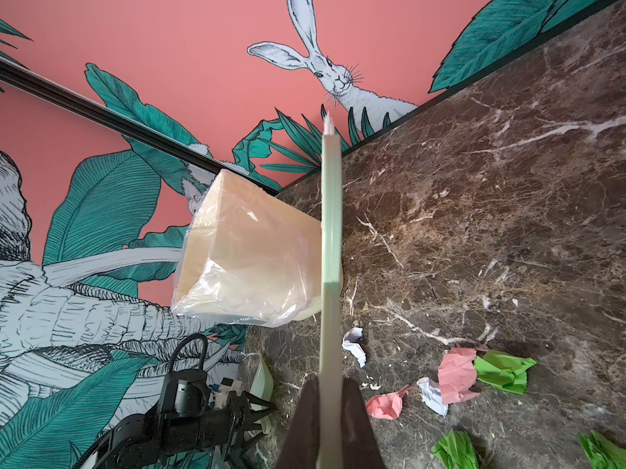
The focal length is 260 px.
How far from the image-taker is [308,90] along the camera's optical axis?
22.12 inches

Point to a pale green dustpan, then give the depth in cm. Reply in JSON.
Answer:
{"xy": [264, 381], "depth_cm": 63.4}

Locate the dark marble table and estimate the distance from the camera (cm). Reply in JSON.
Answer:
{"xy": [544, 183], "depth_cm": 29.4}

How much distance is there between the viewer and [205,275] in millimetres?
378

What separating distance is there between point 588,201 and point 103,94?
981mm

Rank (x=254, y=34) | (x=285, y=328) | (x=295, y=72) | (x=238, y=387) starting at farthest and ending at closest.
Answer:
(x=285, y=328), (x=238, y=387), (x=295, y=72), (x=254, y=34)

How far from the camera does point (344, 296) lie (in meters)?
0.519

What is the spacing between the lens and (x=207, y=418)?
488mm

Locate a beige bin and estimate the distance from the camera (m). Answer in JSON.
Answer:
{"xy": [247, 260], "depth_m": 0.396}

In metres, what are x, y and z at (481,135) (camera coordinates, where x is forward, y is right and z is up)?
(0.376, 0.246, 0.135)

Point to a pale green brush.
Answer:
(330,243)

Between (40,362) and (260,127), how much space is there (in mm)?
733

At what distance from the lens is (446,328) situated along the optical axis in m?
0.336

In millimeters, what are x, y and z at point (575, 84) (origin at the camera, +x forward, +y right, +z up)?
(297, 307, 164)

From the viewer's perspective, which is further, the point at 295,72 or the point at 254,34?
the point at 295,72

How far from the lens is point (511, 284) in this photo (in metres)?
0.291

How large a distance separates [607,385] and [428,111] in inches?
16.75

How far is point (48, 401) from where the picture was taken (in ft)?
2.077

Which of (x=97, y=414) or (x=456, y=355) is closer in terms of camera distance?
(x=456, y=355)

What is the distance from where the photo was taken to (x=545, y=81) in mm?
325

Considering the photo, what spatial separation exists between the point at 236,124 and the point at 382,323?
1.947 ft
